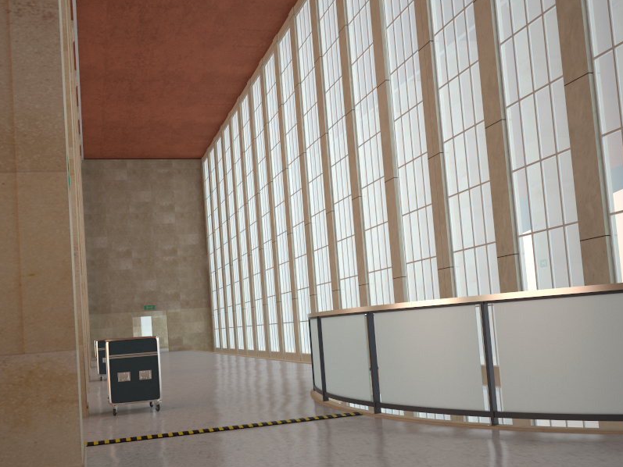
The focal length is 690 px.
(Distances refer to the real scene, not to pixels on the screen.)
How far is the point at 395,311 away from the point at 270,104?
102ft

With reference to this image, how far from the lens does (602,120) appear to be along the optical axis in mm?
14946

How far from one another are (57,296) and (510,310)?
18.6 feet

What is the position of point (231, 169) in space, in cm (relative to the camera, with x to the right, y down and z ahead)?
(-591, -476, 5151)

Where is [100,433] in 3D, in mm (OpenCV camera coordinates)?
(-3474, 3297, 11122)

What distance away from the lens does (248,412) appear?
12560 mm

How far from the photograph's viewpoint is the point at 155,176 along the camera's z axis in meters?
62.4

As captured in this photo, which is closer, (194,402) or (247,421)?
(247,421)

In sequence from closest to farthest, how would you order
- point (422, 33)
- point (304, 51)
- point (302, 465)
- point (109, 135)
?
point (302, 465), point (422, 33), point (304, 51), point (109, 135)

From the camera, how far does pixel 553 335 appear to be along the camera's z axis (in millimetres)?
8724

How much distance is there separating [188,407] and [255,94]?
32182 mm

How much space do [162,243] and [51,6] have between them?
54.5 metres

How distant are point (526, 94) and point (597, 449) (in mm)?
11840

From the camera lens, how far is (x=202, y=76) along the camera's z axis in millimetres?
43574

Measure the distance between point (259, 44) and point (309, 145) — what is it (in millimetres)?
8834

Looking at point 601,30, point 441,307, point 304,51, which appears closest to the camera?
point 441,307

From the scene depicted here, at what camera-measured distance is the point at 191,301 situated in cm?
6167

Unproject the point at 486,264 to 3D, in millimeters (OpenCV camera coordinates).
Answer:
(4838, 862, 19241)

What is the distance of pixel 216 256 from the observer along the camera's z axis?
58.8 metres

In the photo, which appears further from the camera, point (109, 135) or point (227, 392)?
point (109, 135)

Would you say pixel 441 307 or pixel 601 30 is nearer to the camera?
pixel 441 307

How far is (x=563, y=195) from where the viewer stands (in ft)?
53.0

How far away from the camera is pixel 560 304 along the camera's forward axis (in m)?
8.70
